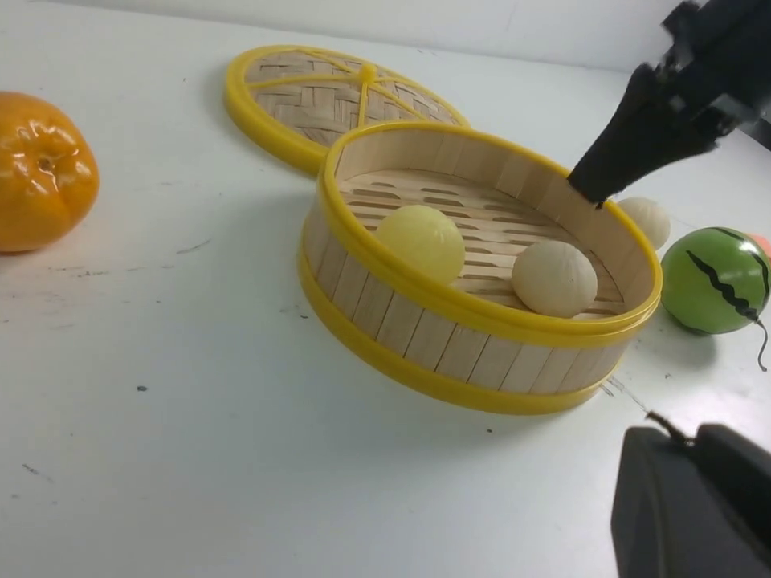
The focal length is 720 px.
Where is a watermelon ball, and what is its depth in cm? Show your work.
Pixel: (717, 283)
Opposite edges: (717, 227), (717, 333)
Size in the image = 333 − 227 = 106 px
Actual size ≈ 7.4 cm
Distance = focal length × actual size / size in the image = 720 × 7.4 / 106 = 50.3 cm
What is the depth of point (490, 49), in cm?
92.9
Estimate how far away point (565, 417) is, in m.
0.415
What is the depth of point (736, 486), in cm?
9.7
